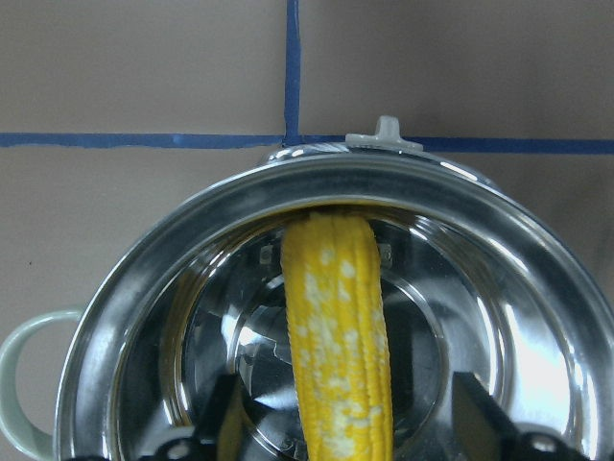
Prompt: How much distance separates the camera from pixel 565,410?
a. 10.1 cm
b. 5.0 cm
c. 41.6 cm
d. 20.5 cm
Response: d

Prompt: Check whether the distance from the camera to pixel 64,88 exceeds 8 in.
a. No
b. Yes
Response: b

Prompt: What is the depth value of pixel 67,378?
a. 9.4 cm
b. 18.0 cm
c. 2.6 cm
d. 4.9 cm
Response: b

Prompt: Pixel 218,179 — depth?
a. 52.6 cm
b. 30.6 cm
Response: b

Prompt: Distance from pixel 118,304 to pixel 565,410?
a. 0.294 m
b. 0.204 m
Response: b

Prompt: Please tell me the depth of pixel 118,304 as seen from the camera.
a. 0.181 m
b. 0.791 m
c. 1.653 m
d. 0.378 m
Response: a

